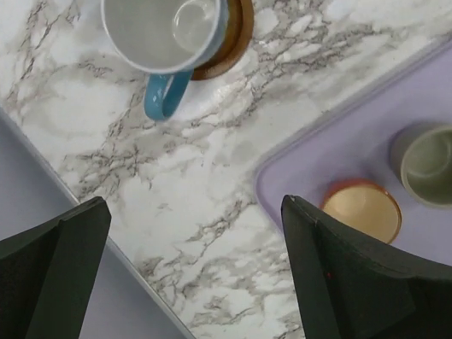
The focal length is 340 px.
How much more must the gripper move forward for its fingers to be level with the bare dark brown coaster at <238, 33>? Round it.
The bare dark brown coaster at <238, 33> is 20 cm ahead.

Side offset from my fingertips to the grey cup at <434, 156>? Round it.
It's 21 cm right.

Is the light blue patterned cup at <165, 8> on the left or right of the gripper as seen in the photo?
Going by the photo, left.

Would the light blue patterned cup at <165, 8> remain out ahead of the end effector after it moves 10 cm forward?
yes

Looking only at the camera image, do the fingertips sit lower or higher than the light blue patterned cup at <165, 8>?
In the camera image, the fingertips appear lower than the light blue patterned cup at <165, 8>.

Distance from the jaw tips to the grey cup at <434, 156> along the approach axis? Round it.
11 cm along the approach axis.

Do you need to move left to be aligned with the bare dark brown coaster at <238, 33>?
no

